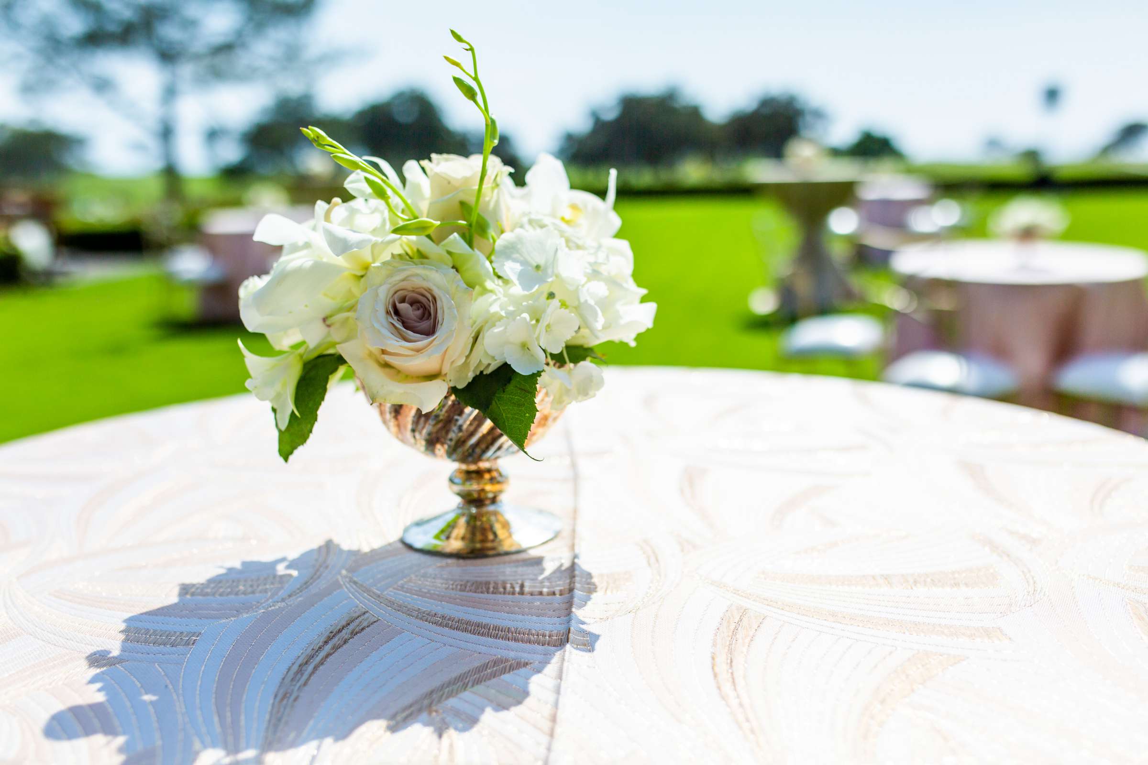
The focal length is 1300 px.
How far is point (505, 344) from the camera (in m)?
0.768
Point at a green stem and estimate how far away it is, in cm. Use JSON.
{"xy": [485, 144], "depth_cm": 77.8}
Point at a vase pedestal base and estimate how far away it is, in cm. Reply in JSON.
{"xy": [482, 531], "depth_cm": 90.8}
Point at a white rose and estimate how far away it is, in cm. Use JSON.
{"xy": [410, 332], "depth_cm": 76.1}
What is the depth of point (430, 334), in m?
0.763
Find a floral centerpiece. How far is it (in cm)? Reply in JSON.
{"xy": [442, 288], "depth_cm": 76.1}
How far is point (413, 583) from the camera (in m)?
0.849
